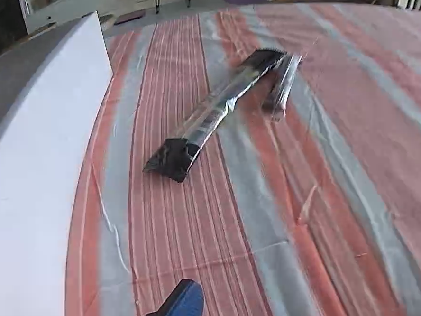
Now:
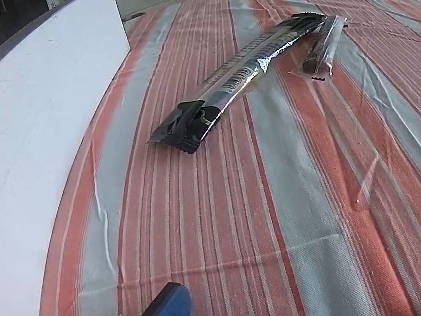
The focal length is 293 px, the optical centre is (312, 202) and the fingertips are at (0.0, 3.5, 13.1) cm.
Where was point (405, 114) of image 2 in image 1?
[340, 149]
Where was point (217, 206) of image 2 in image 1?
[202, 221]
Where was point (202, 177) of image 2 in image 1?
[189, 199]
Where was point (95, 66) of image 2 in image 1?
[88, 96]
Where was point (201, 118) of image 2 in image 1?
[185, 153]
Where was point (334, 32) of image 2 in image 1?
[289, 74]
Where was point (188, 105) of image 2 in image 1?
[174, 141]
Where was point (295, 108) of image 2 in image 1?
[256, 145]
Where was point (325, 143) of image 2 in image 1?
[278, 174]
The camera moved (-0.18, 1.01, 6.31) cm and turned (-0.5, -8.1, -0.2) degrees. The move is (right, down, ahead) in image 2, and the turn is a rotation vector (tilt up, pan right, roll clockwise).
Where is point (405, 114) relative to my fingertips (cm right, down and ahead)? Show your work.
Same point in image 1: (340, 149)
Lens distortion: too large to triangulate
Depth: about 18.1 cm
Right of the camera: about 6.2 cm
Down from the camera: about -5.8 cm
From the fingertips = (right, down, depth) - fingertips = (6.2, -5.8, 18.1) - (0.0, 3.5, 13.1) = (6.2, -9.3, 5.0) cm
Between the fingers? no
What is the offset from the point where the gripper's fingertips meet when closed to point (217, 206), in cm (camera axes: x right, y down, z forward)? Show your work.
Same point in image 1: (202, 221)
Lens distortion: too large to triangulate
Depth: about 13.8 cm
Right of the camera = (x - centre x) * depth / focal length = (217 - 312) * 13.8 / 293 = -4.5 cm
Down from the camera = (y - centre y) * depth / focal length = (206 - 202) * 13.8 / 293 = 0.2 cm
From the fingertips = (right, down, depth) - fingertips = (-4.5, 0.2, 13.8) - (0.0, 3.5, 13.1) = (-4.5, -3.3, 0.7) cm
Between the fingers? no
